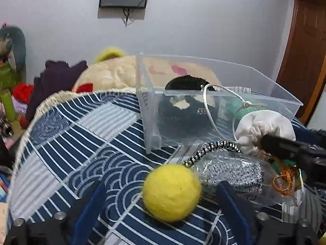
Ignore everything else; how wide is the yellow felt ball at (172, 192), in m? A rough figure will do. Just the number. 0.04
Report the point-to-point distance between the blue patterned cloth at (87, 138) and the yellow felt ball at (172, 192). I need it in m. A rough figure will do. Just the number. 0.14
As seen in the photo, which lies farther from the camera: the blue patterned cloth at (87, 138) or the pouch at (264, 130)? blue patterned cloth
